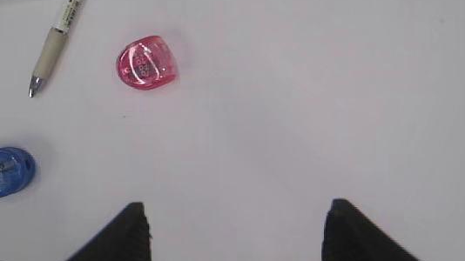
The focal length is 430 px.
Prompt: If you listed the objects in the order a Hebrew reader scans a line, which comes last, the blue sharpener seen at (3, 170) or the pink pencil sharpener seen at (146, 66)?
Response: the blue sharpener

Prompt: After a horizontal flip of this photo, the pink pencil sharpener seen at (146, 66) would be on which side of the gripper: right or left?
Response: right

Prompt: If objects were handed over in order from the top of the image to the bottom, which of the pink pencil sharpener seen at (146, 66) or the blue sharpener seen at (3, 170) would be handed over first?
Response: the pink pencil sharpener

